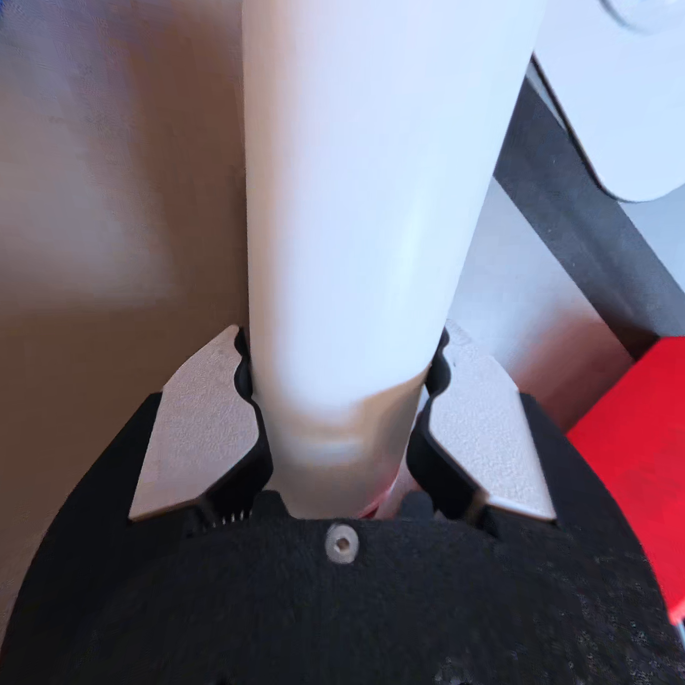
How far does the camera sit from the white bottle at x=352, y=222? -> 68 mm.
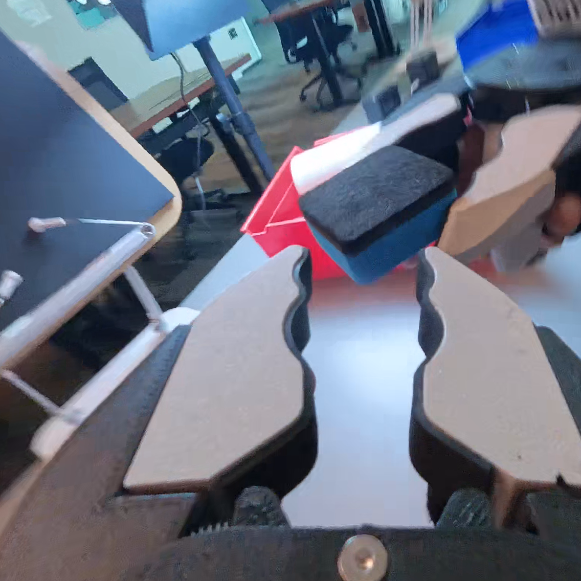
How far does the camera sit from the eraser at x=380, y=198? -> 146 mm.
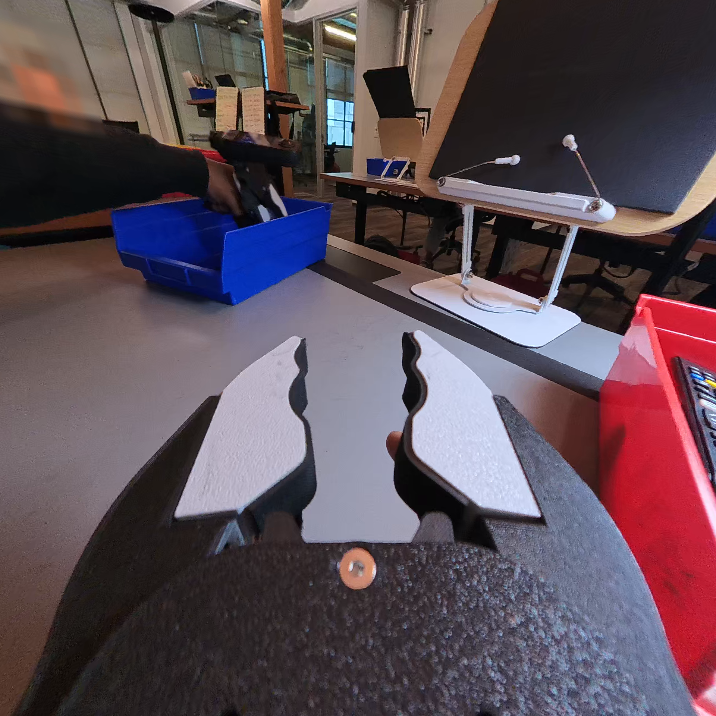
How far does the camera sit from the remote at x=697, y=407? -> 203 mm.
